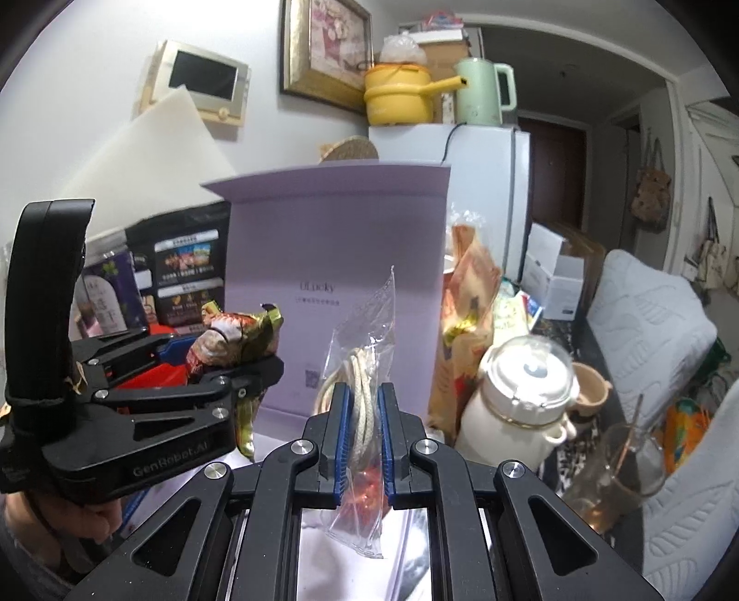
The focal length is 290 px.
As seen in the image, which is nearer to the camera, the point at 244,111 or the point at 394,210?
the point at 394,210

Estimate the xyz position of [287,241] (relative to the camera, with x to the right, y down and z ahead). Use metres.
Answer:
(-0.073, -0.072, 0.260)

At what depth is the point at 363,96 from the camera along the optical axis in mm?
734

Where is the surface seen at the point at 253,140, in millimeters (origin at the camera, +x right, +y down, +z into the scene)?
(-243, -387, 510)

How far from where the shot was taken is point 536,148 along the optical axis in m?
2.538

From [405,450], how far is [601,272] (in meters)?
0.788

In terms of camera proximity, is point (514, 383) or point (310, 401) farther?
point (310, 401)

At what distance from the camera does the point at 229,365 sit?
0.138 m

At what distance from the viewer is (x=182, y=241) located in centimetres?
26.9

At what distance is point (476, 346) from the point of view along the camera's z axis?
9.16 inches

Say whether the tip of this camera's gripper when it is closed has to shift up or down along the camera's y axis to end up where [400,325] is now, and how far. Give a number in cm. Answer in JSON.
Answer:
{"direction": "up", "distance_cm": 2.8}

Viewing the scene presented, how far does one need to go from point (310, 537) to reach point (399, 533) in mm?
83

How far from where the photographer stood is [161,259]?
0.872 feet

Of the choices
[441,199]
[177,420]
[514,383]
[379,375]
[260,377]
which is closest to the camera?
[177,420]

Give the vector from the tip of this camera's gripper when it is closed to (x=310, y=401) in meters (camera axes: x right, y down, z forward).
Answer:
(-0.055, 0.049, 0.146)

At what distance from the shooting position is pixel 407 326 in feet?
0.803

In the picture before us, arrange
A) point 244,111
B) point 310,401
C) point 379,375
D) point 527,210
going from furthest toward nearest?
point 527,210 → point 244,111 → point 310,401 → point 379,375

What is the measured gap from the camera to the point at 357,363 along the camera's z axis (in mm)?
127

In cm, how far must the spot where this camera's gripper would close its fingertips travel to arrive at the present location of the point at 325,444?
5.1

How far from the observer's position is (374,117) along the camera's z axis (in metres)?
0.739

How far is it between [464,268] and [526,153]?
2.216 feet

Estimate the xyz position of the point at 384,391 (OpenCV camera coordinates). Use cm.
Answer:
(0.8, 3.1, 11.4)

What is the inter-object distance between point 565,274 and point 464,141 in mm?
477

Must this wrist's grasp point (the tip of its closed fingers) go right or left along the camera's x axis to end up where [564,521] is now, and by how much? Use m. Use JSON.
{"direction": "right", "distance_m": 0.048}

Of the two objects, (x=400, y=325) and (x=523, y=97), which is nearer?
(x=400, y=325)

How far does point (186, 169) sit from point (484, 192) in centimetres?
75.9

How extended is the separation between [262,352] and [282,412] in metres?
0.160
